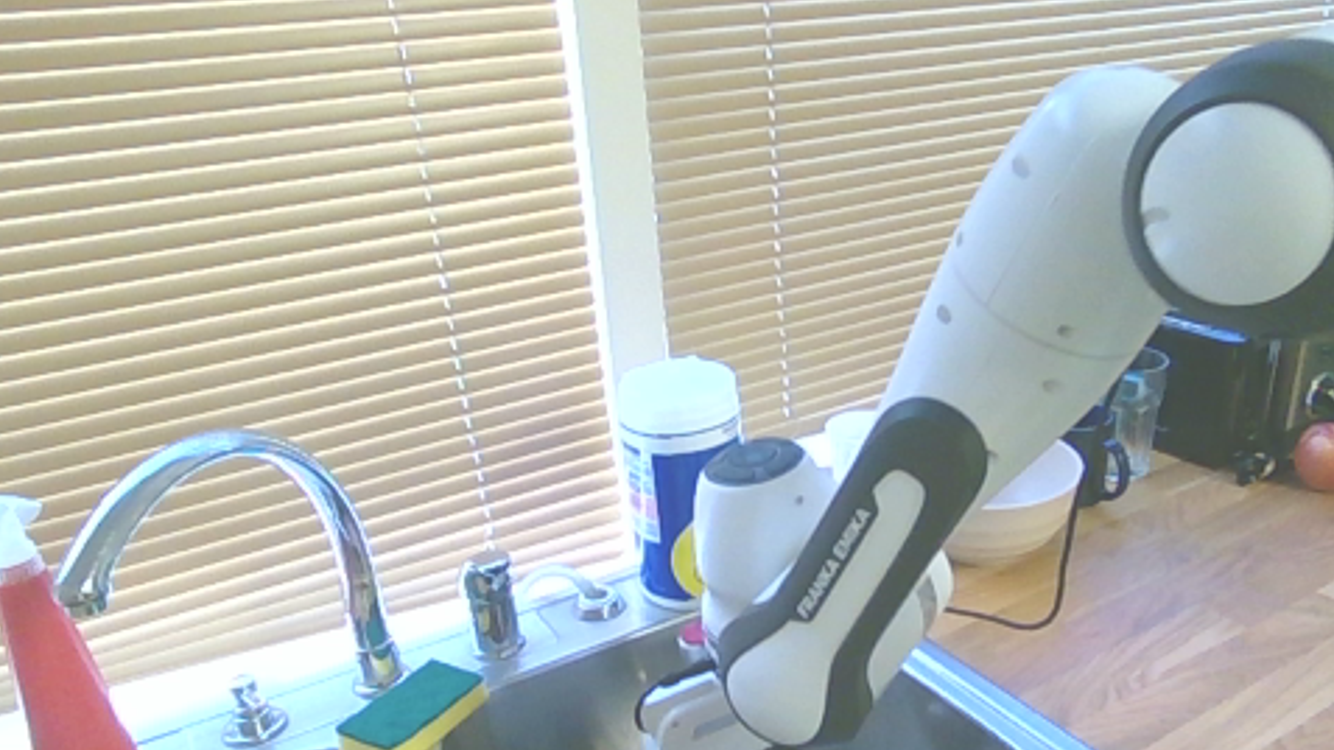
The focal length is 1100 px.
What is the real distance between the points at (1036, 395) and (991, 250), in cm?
7.5
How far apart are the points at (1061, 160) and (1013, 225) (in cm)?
3.6
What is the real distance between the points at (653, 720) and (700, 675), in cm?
4.6
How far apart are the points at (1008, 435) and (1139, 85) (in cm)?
17.0
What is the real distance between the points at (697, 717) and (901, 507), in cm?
31.0
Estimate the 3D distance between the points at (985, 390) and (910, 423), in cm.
4.0
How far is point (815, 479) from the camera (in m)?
0.72
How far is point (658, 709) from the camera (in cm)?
79.2
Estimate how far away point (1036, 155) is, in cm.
49.6
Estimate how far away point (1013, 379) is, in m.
0.54
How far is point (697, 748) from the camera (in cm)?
81.1
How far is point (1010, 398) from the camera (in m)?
0.54
